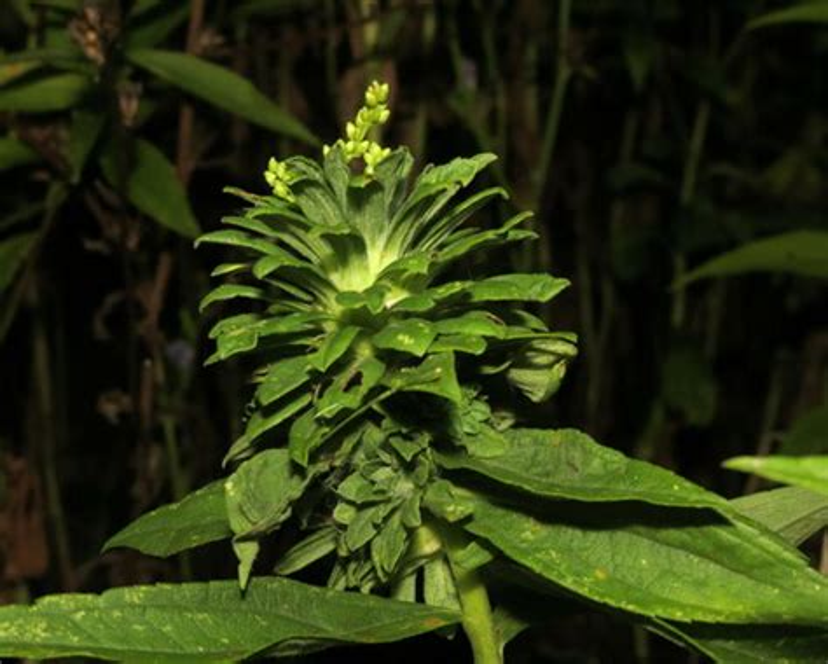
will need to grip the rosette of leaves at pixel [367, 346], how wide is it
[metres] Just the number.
0.053
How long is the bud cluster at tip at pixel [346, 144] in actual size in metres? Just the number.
0.020
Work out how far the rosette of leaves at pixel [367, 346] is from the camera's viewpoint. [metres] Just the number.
0.318
